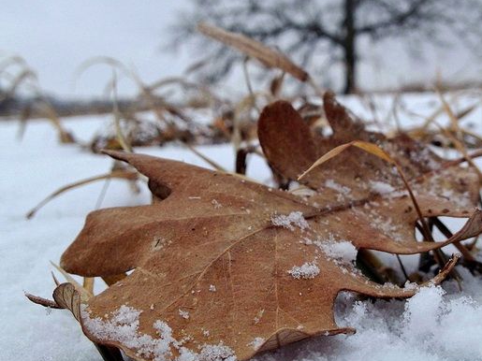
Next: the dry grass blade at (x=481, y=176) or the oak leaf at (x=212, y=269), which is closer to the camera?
the oak leaf
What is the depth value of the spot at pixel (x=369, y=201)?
~24.7 cm
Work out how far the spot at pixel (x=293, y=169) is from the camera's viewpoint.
~24.9 cm
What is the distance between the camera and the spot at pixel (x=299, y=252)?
~20.5 cm
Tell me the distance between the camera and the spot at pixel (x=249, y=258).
~20.0 cm
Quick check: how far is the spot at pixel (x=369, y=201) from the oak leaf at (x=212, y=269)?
~7.4 cm
